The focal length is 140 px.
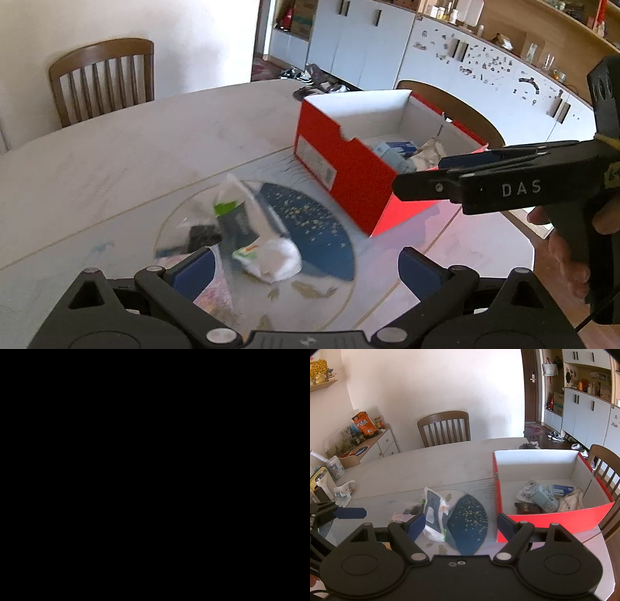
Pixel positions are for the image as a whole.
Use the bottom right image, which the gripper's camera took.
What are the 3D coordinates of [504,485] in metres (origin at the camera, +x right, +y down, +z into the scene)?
(0.130, 0.012, 0.420)

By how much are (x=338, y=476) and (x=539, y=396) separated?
11.146 ft

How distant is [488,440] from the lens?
66.7cm

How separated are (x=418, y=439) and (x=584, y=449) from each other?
232.3 cm

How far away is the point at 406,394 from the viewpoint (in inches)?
40.19

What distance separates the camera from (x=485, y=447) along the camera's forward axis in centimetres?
61.9

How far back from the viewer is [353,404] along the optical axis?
3.180ft

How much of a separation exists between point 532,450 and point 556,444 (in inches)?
87.48

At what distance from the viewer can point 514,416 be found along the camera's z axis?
120.4 cm

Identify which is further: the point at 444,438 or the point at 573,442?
the point at 573,442

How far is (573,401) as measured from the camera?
1470mm

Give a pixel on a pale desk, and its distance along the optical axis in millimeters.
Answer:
(430, 465), 569 millimeters

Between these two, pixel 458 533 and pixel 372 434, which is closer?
pixel 458 533

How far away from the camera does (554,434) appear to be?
209.0 centimetres

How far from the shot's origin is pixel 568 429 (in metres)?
1.862

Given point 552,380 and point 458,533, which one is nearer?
point 458,533

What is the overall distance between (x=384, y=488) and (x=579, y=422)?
2511 mm

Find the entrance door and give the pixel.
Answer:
[533,385]

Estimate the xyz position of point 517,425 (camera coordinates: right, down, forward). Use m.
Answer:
(0.548, -0.552, 1.264)
